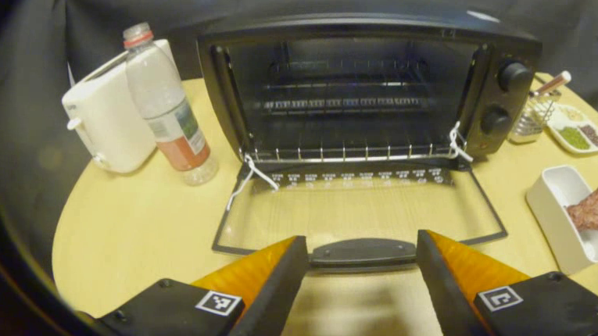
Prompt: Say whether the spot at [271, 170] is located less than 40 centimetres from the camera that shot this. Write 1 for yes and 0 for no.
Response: 1

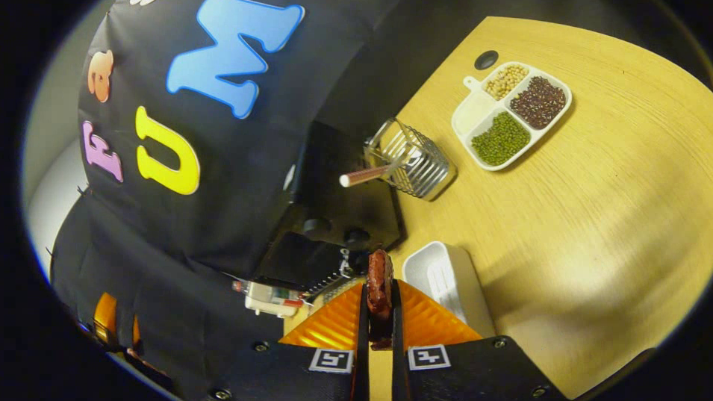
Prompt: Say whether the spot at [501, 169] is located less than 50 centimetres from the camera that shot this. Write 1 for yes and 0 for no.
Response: 1

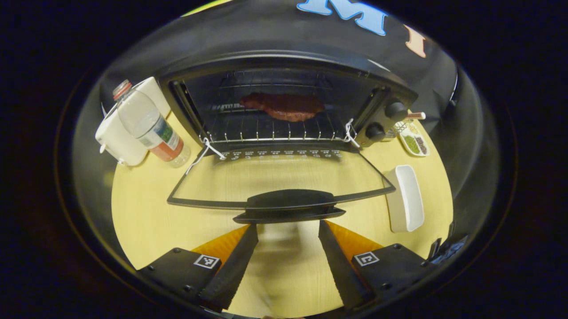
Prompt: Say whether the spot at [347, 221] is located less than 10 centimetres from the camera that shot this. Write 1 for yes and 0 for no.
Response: 0

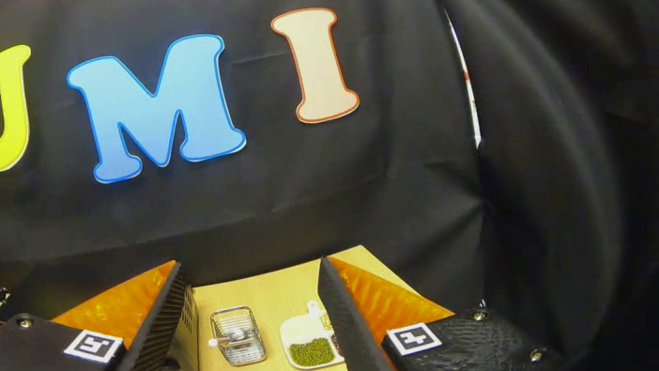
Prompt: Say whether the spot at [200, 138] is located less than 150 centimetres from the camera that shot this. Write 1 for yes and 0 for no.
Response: 1

